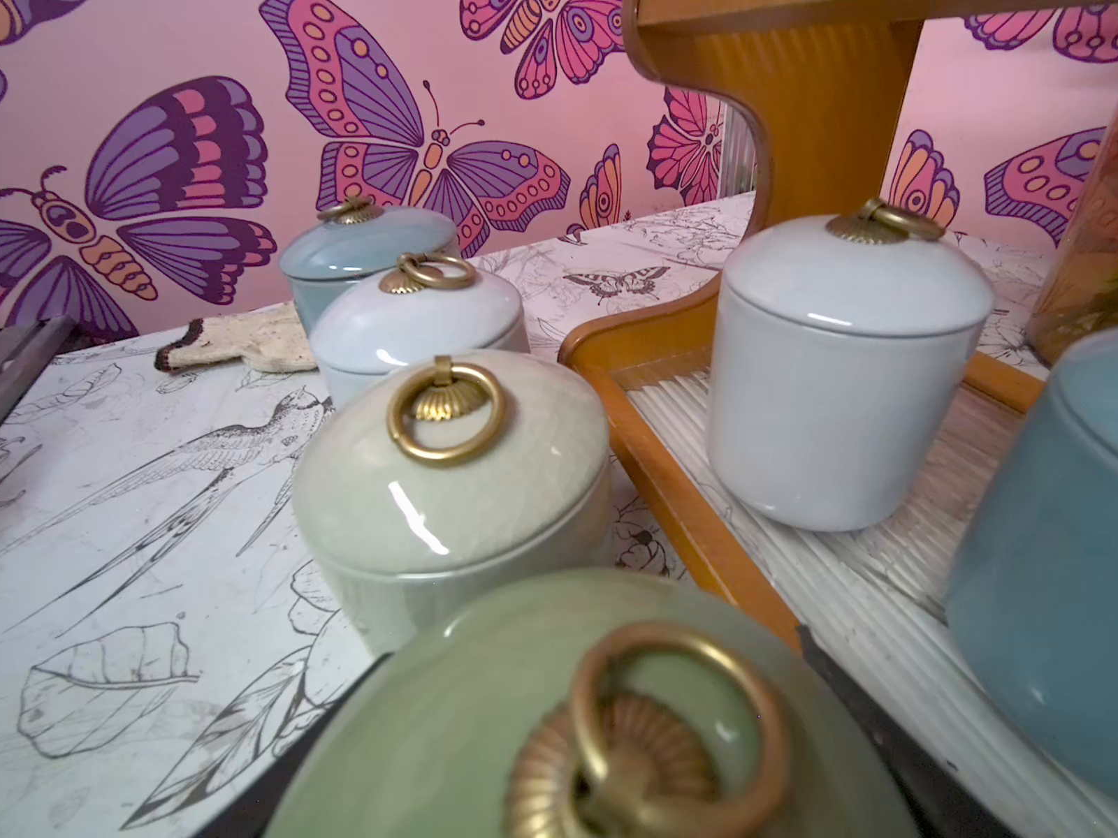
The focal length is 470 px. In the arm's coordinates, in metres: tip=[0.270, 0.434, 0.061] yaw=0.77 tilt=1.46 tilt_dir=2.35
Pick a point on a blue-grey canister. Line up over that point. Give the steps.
Blue-grey canister: at (1116, 589)
Spot straight below the gripper: (612, 795)
Offset right in the image ≈ 0.100 m
Offset up in the image ≈ 0.007 m
Image right, in the arm's axes = (cos(yaw), sin(yaw)) = (cos(0.77), sin(0.77)) = (0.718, 0.696)
Image up, in the arm's axes = (-sin(yaw), cos(yaw)) = (-0.696, 0.718)
Move = offset right × image right + offset up × image up = 0.100 × (0.718, 0.696) + 0.007 × (-0.696, 0.718) = (0.067, 0.075) m
Goal = tip + move = (0.270, 0.434) + (0.067, 0.075) = (0.337, 0.509) m
Distance to move = √(0.067² + 0.075²) = 0.101 m
Lined up already (within 0.02 m)? 0.101 ≥ 0.02, so no
